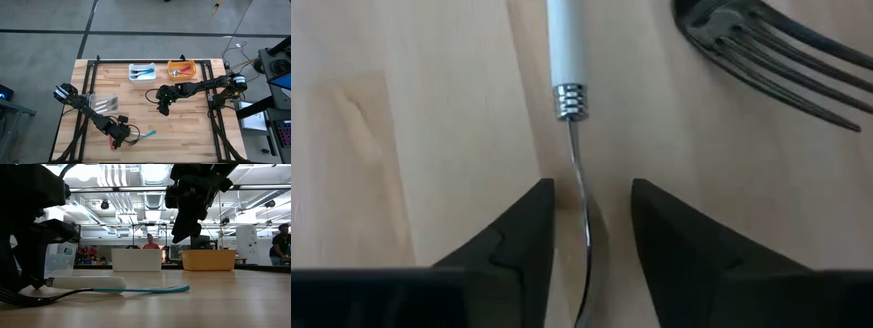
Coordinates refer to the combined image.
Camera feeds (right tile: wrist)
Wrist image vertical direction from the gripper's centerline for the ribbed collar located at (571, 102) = up
